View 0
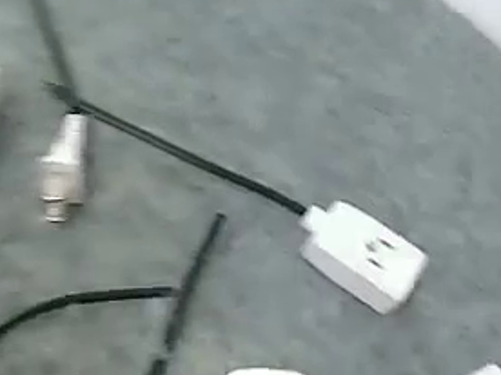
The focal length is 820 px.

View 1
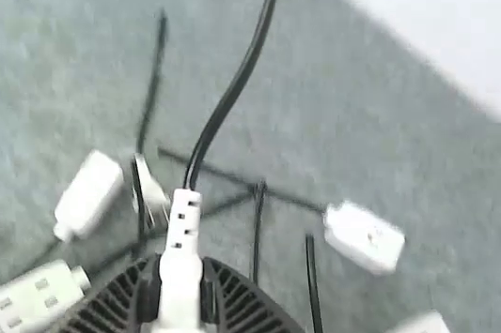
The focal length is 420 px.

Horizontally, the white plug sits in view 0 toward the right.
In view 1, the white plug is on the right.
